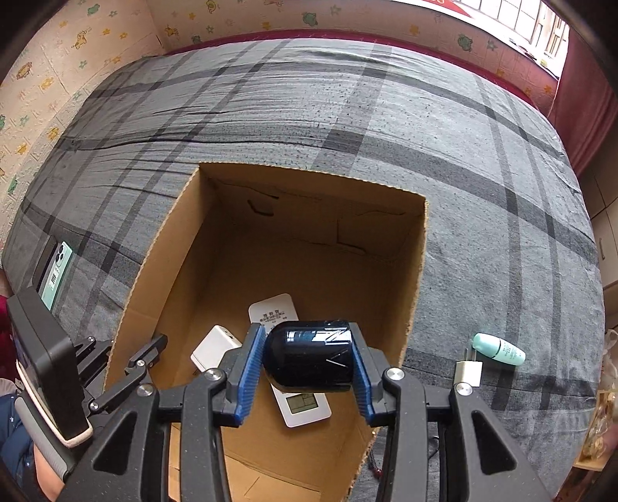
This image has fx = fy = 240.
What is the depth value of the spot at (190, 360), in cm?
24.7 cm
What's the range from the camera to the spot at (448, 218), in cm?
28.2 cm
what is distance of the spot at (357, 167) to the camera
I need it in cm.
31.9 cm
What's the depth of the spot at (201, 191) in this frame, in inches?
8.6 in
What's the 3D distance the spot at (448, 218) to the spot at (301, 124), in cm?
28.8 cm
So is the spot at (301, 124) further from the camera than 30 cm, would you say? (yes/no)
Yes
